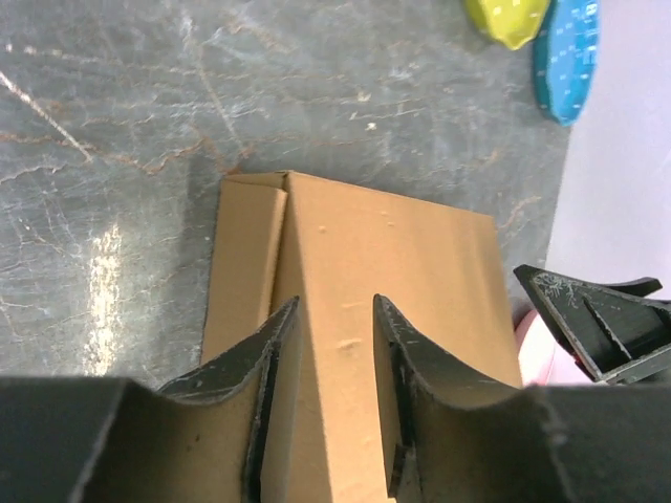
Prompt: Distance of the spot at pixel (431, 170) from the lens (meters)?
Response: 0.411 metres

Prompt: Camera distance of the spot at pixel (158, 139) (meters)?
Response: 0.221 metres

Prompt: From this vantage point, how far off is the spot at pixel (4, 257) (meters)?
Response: 0.183 metres

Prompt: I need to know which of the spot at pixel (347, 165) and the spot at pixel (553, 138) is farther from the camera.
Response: the spot at pixel (553, 138)

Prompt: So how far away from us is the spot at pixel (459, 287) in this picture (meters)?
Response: 0.317 metres

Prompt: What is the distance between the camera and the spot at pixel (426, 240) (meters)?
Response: 0.294 metres

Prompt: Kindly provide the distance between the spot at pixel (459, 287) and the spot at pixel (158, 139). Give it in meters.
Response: 0.231 metres

